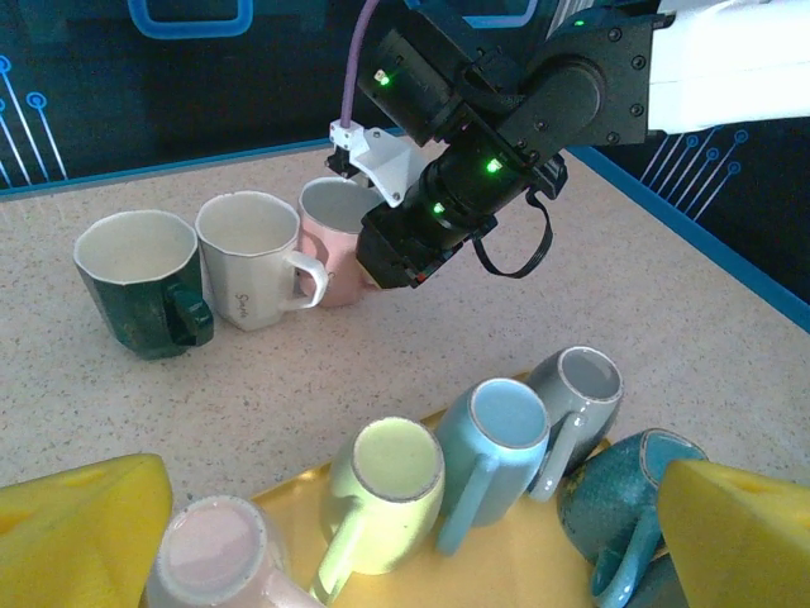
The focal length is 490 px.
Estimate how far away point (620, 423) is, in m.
0.471
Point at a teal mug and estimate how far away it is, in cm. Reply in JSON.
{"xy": [136, 259], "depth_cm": 38.7}
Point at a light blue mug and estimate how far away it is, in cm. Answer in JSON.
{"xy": [494, 431], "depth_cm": 32.0}
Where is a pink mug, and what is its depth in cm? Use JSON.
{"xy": [333, 203], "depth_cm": 46.8}
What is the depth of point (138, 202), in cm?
56.6
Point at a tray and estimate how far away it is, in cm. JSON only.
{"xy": [519, 563], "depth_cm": 36.5}
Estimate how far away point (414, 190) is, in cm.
36.0
